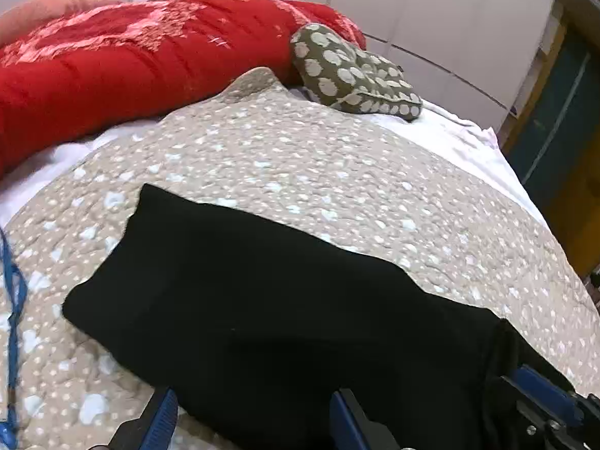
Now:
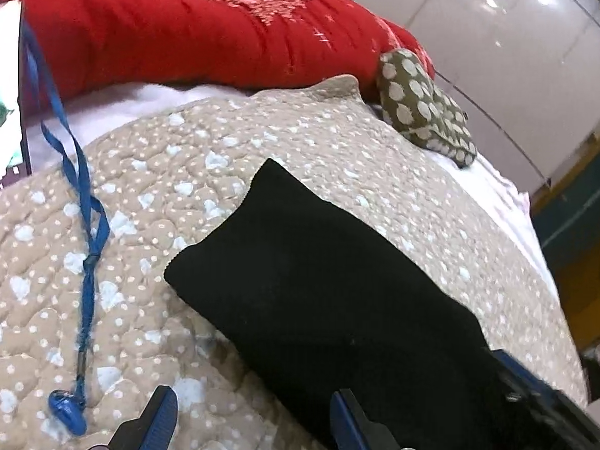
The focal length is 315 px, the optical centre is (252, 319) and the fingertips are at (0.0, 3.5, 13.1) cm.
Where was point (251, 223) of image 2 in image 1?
[129, 248]
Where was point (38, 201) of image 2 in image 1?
out of view
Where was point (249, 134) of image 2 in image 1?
[146, 163]
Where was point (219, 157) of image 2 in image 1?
[116, 195]
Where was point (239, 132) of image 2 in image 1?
[136, 165]
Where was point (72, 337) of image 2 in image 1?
[5, 379]
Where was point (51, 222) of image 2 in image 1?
out of view
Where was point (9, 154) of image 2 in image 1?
out of view
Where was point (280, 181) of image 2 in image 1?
[157, 201]
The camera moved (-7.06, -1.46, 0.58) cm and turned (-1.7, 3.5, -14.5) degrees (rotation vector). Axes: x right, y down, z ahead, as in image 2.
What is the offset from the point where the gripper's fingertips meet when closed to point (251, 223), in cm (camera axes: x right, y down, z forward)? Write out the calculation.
In image 1: (129, 248)
Lens distortion: small
Corrected for the turn = (129, 248) rotated by (1.7, -3.5, 14.5) degrees = (129, 204)
Disparity in x = 129 - 251 = -122 px
Pixels from centre = 129 - 252 = -123 px
Depth = (focal length * move right - pixels from centre * move ahead) / disparity = (315 * (-7.06) - (-123) * 0.58) / (-122) = (-2223.9 - (-71.34)) / (-122) = -2152.56 / (-122) = 17.6 cm
Right of the camera = (x - centre x) * depth / focal length = (251 - 252) * 17.6 / 315 = -0.1 cm
Down from the camera = (y - centre y) * depth / focal length = (223 - 319) * 17.6 / 315 = -5.4 cm
From the fingertips = (right, down, depth) - fingertips = (-0.1, -5.4, 17.6) - (0.0, 3.5, 13.1) = (-0.1, -8.9, 4.5) cm
Would closing now pinch that exact spot? no
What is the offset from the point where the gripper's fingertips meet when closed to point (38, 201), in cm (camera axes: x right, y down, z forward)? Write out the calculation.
In image 1: out of view, so can't triangulate
Depth by eye: about 14.0 cm
Right of the camera: about -12.3 cm
Down from the camera: about -6.7 cm
From the fingertips = (right, down, depth) - fingertips = (-12.3, -6.7, 14.0) - (0.0, 3.5, 13.1) = (-12.3, -10.2, 0.9) cm
Would closing now pinch that exact spot? no
